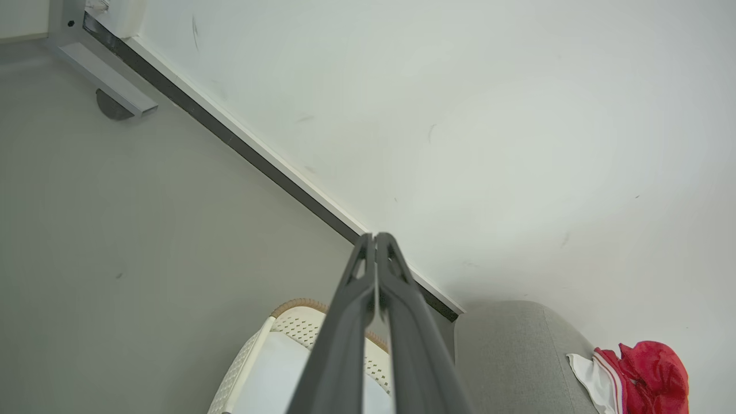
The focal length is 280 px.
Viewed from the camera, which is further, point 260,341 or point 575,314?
point 575,314

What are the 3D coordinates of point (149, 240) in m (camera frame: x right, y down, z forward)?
(-0.363, 0.035, 0.458)

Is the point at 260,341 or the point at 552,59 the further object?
the point at 552,59

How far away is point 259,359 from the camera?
409 millimetres

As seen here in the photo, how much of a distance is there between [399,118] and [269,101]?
281 mm

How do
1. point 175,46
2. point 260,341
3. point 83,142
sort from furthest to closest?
point 175,46
point 83,142
point 260,341

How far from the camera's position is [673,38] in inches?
16.26

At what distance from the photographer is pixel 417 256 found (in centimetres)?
80.0

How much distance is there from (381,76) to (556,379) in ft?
2.16

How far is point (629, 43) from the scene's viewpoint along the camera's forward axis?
1.414 ft

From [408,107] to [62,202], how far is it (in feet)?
1.96

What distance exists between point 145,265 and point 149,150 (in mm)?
240

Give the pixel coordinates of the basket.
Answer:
(258,368)

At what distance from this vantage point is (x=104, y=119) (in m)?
0.50

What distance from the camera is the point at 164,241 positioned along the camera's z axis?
47.3 centimetres

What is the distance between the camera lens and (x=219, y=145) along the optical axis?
658mm

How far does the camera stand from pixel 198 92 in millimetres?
605

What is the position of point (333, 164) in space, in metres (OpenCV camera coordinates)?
(-0.082, -0.131, 0.665)
